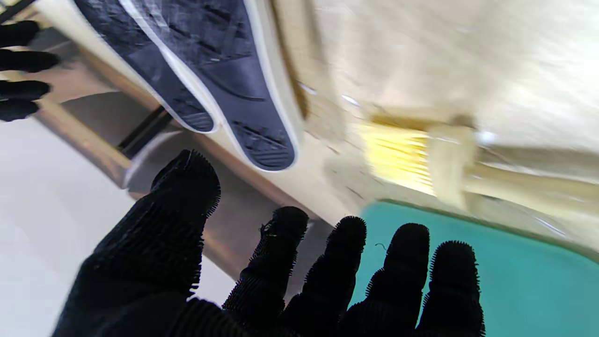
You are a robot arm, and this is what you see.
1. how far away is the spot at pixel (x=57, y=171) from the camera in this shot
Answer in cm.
Depth: 58.5 cm.
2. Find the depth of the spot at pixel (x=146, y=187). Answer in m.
I'd estimate 0.581 m.
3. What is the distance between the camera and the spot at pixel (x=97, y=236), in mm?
Looks like 542 mm.
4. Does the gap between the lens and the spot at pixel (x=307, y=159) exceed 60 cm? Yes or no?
no
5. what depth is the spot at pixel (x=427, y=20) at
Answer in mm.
Close to 127 mm.
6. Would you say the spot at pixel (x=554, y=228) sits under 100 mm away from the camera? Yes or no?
no
